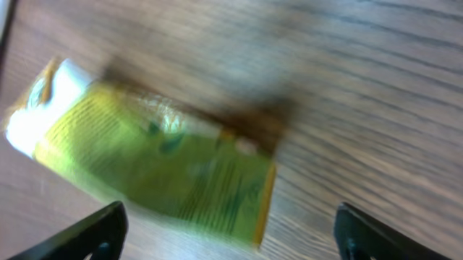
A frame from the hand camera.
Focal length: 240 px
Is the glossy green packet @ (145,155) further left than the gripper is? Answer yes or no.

yes

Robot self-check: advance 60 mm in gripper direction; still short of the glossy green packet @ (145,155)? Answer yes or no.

no

